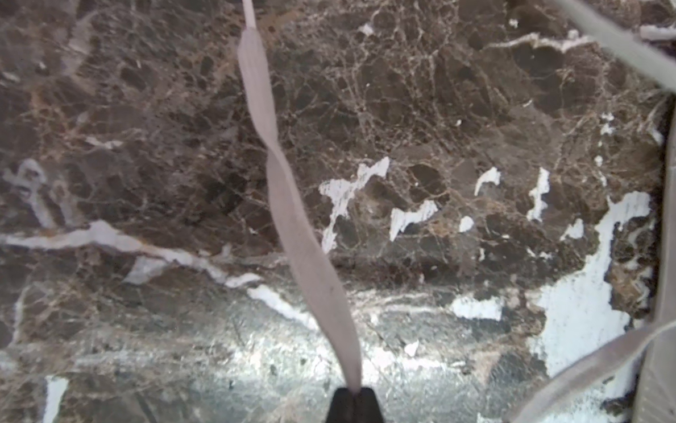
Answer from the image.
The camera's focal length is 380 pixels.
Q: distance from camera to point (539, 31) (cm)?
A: 14.1
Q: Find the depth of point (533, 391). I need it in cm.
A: 17.1
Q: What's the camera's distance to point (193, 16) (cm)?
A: 12.0
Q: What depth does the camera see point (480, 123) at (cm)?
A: 14.4
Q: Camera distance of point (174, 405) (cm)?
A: 14.3
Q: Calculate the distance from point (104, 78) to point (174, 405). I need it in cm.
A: 10.7
